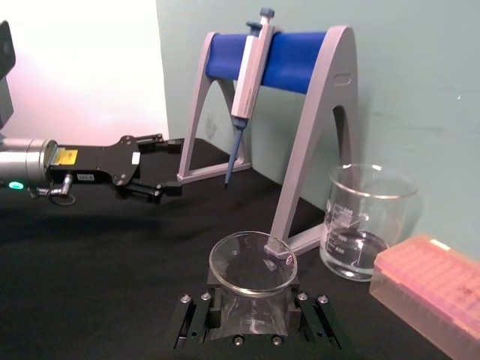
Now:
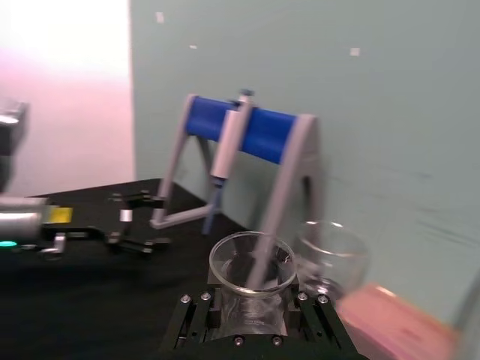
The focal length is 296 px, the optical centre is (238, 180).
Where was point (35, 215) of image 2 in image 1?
[39, 155]
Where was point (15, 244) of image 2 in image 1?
[22, 186]
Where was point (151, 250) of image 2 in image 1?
[160, 193]
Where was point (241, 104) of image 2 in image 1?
[260, 28]
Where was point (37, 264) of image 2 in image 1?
[62, 214]
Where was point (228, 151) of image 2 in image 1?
[247, 85]
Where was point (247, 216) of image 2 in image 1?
[278, 168]
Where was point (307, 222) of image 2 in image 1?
[342, 166]
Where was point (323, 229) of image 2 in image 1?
[361, 173]
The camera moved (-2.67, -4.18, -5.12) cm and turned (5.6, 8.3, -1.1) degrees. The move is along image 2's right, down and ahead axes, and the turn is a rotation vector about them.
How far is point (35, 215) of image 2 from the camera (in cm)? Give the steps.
In image 1: (39, 155)
Lens distortion: small
With the camera's turn undone = (39, 155) rotated by (-5.6, -8.3, 1.1) degrees = (-29, 178)
Disparity in x = -29 − 35 = -64 px
Pixels from centre = -29 − 238 = -267 px
Depth = (focal length × move right − pixels from centre × move ahead) / disparity = (296 × (-2.67) − (-267) × (-5.12)) / (-64) = (-790.32 − 1367.04) / (-64) = -2157.36 / (-64) = 33.7 cm
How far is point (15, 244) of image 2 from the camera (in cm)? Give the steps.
In image 1: (22, 186)
Lens distortion: small
With the camera's turn undone = (22, 186) rotated by (-5.6, -8.3, 1.1) degrees = (-54, 213)
Disparity in x = -54 − 15 = -69 px
Pixels from centre = -54 − 238 = -292 px
Depth = (focal length × move right − pixels from centre × move ahead) / disparity = (296 × (-2.67) − (-292) × (-5.12)) / (-69) = (-790.32 − 1495.04) / (-69) = -2285.36 / (-69) = 33.1 cm
